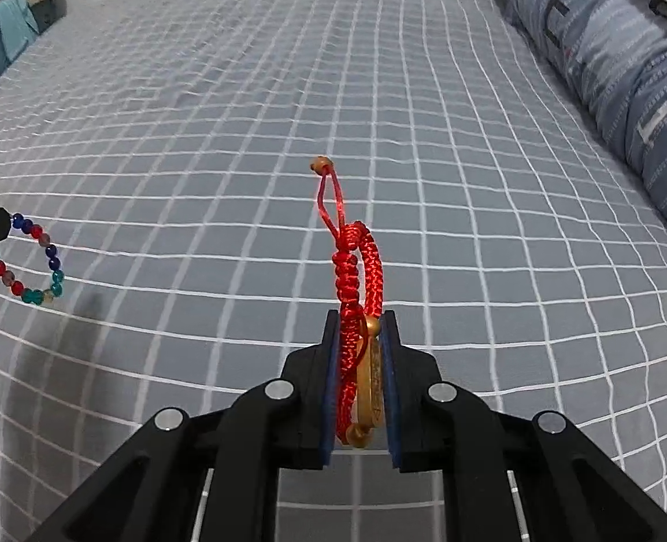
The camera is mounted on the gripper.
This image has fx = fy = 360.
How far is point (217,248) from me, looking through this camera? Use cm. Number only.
29.9
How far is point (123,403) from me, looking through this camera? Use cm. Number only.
21.3
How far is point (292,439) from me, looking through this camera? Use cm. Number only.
6.7
